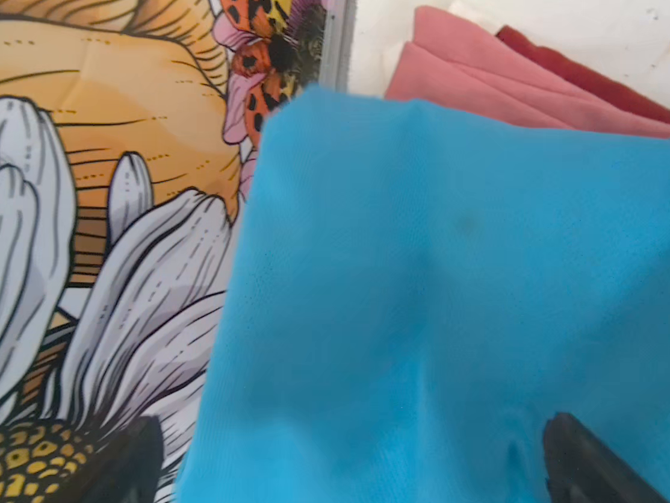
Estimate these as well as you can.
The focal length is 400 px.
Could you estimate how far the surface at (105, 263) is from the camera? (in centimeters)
roughly 19.8 centimeters

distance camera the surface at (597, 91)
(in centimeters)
roughly 15.8 centimeters

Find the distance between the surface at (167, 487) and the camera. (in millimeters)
roughly 248 millimeters

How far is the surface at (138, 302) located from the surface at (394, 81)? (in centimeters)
roughly 16.3 centimeters

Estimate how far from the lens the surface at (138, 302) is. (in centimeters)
roughly 21.5 centimeters

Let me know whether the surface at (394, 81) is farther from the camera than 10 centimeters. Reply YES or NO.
YES

